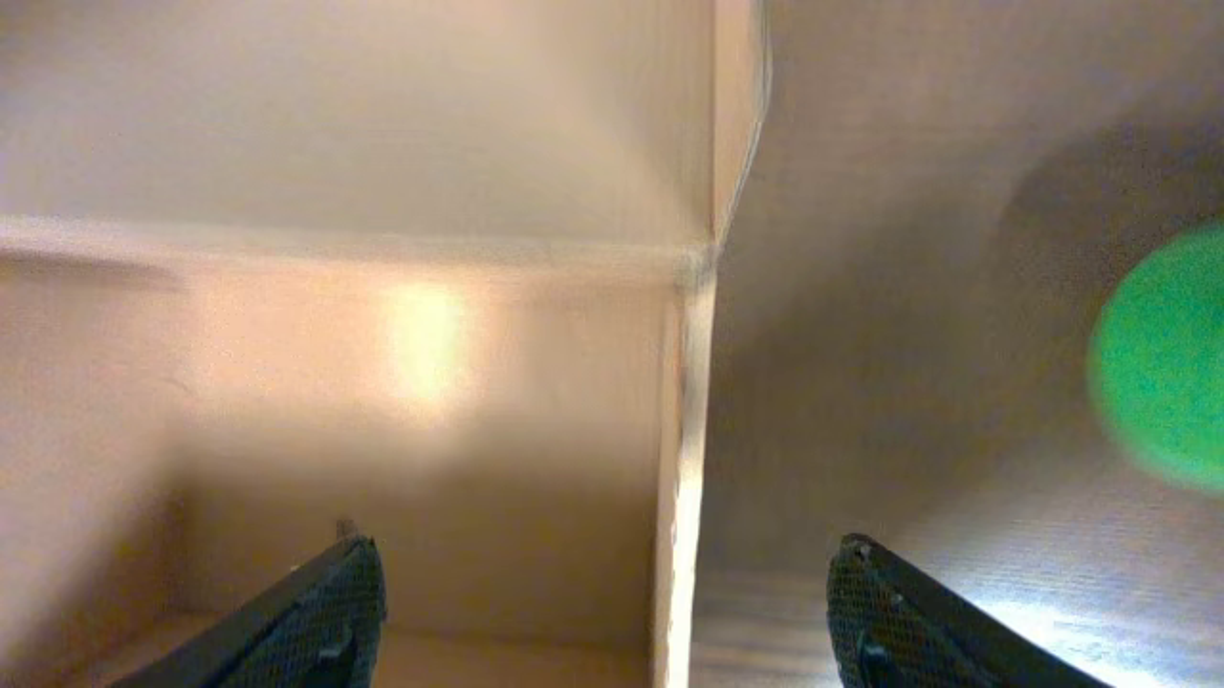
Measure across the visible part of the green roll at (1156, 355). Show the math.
Physical span ≈ 8.0 cm
Edge pixels: (1156, 253), (1156, 473)
Apparent span = 473 - 253 = 220 px
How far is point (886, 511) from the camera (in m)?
0.23
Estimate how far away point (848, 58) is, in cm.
23.0
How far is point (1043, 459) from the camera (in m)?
0.23
